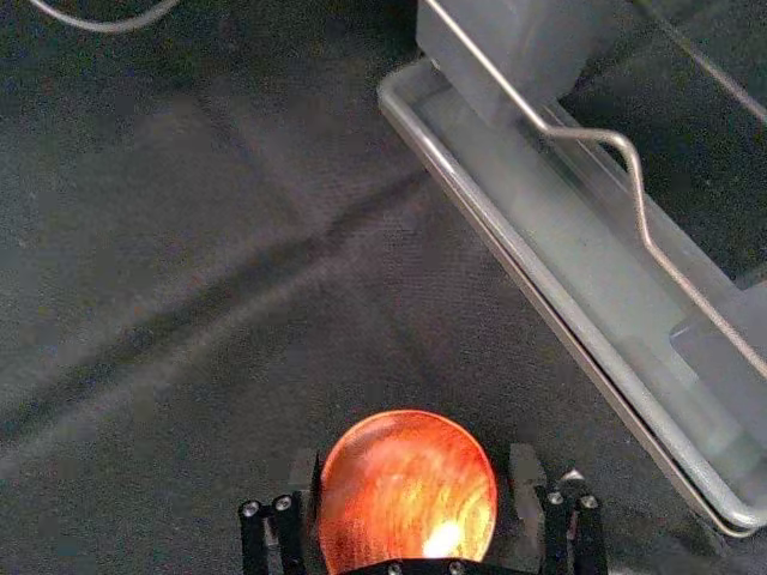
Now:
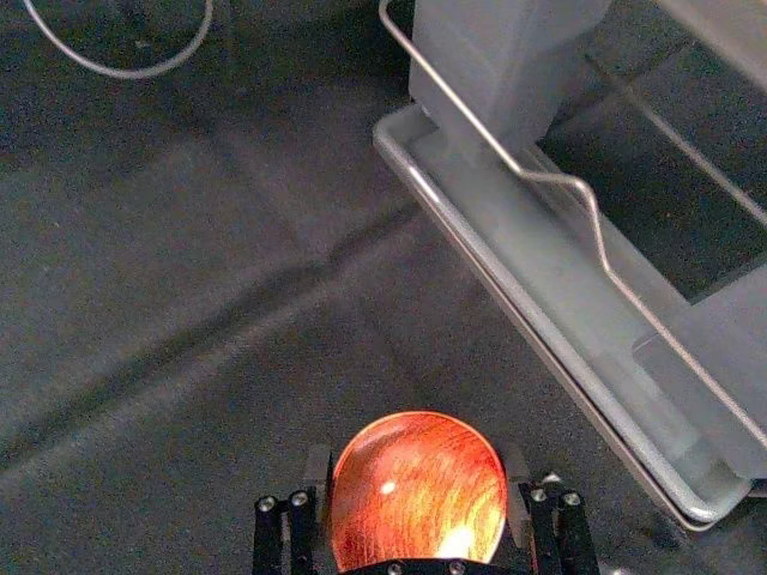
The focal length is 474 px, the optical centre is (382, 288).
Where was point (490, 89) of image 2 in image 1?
[511, 31]
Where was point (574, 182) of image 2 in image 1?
[614, 138]
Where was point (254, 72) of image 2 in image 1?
[247, 26]
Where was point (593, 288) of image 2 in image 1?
[623, 264]
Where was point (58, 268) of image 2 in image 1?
[35, 244]
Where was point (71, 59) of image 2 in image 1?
[49, 16]
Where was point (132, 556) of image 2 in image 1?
[116, 555]
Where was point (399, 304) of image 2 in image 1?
[406, 283]
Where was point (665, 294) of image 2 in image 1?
[705, 271]
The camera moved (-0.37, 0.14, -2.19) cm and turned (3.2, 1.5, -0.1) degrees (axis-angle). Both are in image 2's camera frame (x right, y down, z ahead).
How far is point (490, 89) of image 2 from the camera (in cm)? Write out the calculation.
In image 1: (511, 31)
Lens distortion: small
With the camera's turn undone = (511, 31) rotated by (-3.2, -1.5, 0.1) degrees = (495, 66)
Shift in y = 66 − 89 = -23 px
Pixels from centre = 66 − 288 = -222 px
Depth = (focal length × move down − pixels from centre × move ahead) / shift = (474 × 0.14 − (-222) × (-2.19)) / (-23) = (66.36 − 486.18) / (-23) = -419.82 / (-23) = 18.3 cm
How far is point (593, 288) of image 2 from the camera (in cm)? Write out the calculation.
In image 1: (623, 264)
Lens distortion: small
With the camera's turn undone = (623, 264) rotated by (-3.2, -1.5, 0.1) degrees = (607, 291)
Shift in x = 607 − 593 = 14 px
Pixels from centre = 607 − 382 = 225 px
Depth = (focal length × move right − pixels from centre × move ahead) / shift = (474 × (-0.37) − 225 × (-2.19)) / 14 = (-175.38 − (-492.75)) / 14 = 317.37 / 14 = 22.7 cm
